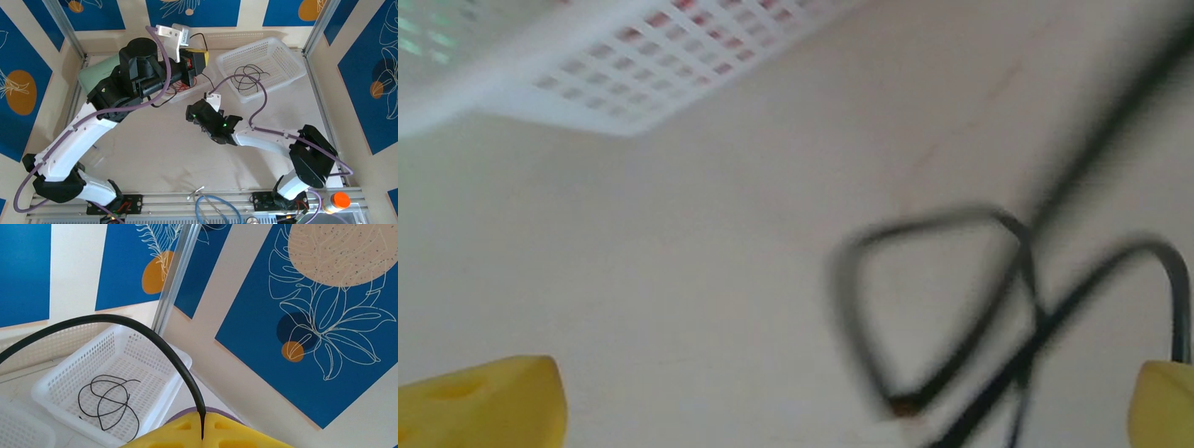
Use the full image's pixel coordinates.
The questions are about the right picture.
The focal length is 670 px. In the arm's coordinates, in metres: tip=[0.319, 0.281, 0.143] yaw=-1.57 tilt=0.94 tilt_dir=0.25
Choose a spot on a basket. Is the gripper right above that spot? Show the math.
Basket: pixel (723, 3)
Going straight down, the gripper lands at: (975, 431)
Error right in the image ≈ -0.060 m
Error up in the image ≈ 0.122 m
Image right, in the arm's axes = (cos(yaw), sin(yaw)) = (cos(-1.57), sin(-1.57)) = (0.001, -1.000)
Image up, in the arm's axes = (-sin(yaw), cos(yaw)) = (1.000, 0.001)
Move = error right * image right + error up * image up = -0.060 * (0.001, -1.000) + 0.122 * (1.000, 0.001) = (0.122, 0.060) m
New position = tip + move = (0.319, 0.281) + (0.122, 0.060) = (0.441, 0.341) m
Length of the move = sqrt(0.122^2 + 0.060^2) = 0.136 m
Lined up (within 0.02 m)? 0.136 >= 0.02, so no
